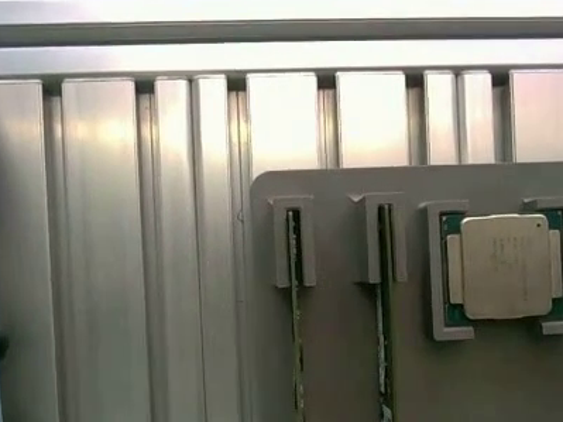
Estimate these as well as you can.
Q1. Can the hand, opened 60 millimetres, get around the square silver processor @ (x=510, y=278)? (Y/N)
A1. Y

